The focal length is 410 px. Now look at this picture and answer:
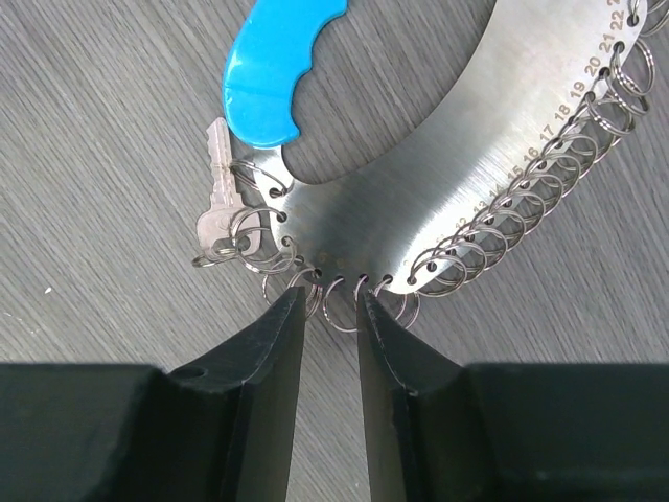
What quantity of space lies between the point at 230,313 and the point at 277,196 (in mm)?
53

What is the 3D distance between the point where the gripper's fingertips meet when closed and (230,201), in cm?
5.4

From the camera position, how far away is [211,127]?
0.502ft

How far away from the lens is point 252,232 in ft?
0.532

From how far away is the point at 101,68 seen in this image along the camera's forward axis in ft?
0.482

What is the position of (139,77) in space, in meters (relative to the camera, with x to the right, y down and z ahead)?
(-0.072, -0.063, 0.148)

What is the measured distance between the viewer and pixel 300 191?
6.28 inches

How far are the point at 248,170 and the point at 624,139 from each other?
14.9 cm

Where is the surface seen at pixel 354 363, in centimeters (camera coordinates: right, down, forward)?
(0.8, 4.9, 17.8)

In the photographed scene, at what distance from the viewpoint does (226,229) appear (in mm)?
161

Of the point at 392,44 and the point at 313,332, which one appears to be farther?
the point at 313,332

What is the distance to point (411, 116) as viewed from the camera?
6.14 inches

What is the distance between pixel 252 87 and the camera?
0.146 meters

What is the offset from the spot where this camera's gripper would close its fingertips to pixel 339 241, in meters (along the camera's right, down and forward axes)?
(0.004, -0.022, 0.015)

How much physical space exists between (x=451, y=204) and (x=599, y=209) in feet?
0.208

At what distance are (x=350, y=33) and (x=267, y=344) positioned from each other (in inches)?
4.60

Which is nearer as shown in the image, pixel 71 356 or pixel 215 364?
pixel 215 364

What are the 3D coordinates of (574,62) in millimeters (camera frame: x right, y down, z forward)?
(89, -70, 151)

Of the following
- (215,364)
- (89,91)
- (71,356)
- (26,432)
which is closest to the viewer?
(26,432)

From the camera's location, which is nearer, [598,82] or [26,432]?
[26,432]

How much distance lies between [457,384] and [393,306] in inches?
5.30

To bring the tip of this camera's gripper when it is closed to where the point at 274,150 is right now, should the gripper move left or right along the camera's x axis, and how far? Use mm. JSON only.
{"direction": "left", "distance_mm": 21}

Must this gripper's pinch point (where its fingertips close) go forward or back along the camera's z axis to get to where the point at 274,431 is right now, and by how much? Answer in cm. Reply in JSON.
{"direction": "back", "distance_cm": 6.8}

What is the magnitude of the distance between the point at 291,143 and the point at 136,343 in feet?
0.345

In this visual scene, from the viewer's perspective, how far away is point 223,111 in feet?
0.499

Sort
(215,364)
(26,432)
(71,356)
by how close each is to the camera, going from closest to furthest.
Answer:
(26,432), (215,364), (71,356)

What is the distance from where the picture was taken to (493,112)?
155mm
